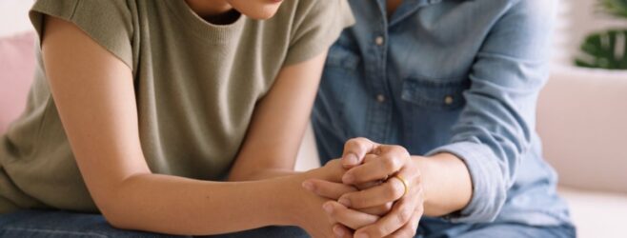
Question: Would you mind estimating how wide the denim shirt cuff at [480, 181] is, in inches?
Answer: Around 4.9 in.

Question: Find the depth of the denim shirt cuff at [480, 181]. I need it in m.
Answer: Around 1.933 m.

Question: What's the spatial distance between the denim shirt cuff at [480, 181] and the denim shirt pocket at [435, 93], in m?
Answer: Around 0.236 m.

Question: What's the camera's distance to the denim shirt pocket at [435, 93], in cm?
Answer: Around 211.8 cm.

